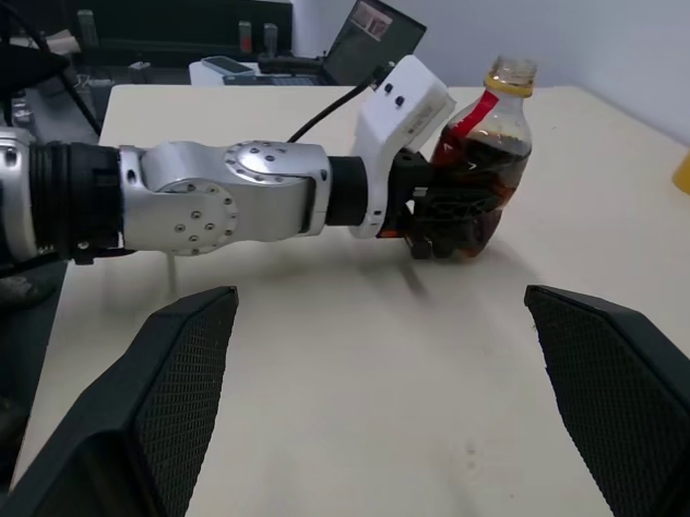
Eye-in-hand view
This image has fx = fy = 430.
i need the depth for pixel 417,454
227 millimeters
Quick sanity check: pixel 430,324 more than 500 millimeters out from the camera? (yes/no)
No
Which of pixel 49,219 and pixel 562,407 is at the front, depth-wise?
Pixel 562,407
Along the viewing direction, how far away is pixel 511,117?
288 millimeters
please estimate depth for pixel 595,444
76 millimeters
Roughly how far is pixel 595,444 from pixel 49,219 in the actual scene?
241 millimeters
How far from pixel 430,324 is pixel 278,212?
130 millimeters
